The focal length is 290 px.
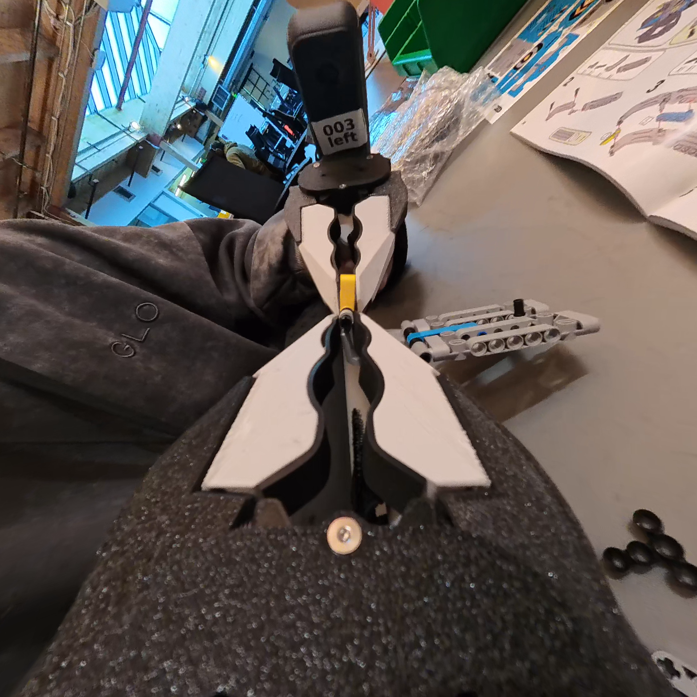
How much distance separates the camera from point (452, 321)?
0.159 m

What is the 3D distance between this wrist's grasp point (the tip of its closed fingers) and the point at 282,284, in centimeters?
23.6

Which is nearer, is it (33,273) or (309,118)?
(309,118)

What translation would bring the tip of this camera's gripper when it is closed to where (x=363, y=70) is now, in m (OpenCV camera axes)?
(0.010, -0.163, 0.035)

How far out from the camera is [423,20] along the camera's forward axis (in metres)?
0.345

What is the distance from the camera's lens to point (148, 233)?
35.1 centimetres

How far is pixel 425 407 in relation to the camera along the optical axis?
83 mm

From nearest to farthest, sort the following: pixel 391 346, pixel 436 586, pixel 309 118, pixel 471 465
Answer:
1. pixel 436 586
2. pixel 471 465
3. pixel 391 346
4. pixel 309 118

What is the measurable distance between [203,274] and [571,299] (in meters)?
0.365

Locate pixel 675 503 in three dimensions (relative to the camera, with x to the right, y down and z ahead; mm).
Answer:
(121, 57, 108)

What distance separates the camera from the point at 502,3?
0.351 meters

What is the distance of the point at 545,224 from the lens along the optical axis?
201 mm

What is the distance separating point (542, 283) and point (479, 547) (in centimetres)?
18.4

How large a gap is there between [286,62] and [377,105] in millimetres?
5546

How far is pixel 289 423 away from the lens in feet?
0.256

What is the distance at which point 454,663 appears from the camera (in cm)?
3.8

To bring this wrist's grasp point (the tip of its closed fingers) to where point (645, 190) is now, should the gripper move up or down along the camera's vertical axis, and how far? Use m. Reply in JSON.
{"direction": "up", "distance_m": 0.066}

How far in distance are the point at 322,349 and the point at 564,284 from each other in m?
0.158

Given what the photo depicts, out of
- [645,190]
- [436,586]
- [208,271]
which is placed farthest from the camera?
[208,271]

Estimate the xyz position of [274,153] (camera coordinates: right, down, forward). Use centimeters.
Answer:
(-103.5, -272.6, 407.8)

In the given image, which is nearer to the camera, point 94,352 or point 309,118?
point 309,118

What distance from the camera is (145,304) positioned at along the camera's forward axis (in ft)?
1.053

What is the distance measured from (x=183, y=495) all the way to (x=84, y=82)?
19.483 feet

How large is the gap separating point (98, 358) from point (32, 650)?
0.204m

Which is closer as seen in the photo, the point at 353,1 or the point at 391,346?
the point at 391,346

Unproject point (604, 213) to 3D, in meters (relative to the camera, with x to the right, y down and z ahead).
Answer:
(0.153, -0.080, 0.174)

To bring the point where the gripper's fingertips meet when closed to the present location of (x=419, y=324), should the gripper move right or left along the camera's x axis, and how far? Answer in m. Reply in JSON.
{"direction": "right", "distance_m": 0.038}
